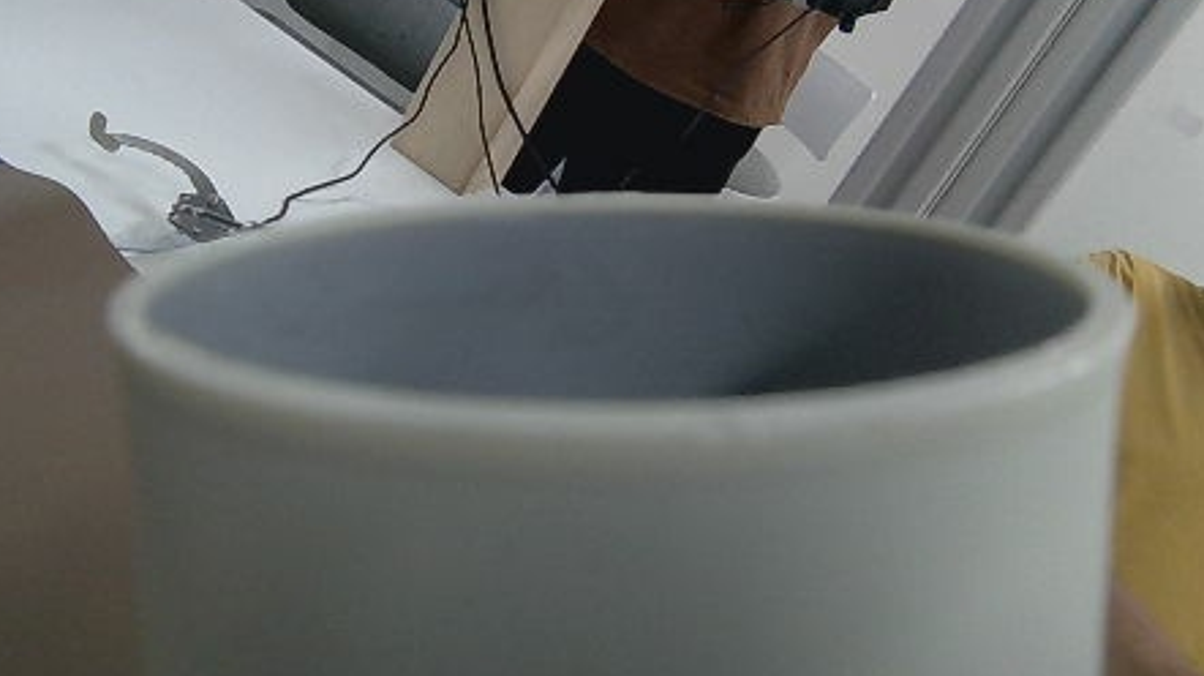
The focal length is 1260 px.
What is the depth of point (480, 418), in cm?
10.0
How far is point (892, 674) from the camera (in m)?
0.11
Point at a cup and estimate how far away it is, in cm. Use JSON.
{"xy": [608, 511], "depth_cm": 10.0}
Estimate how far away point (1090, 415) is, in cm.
11.6
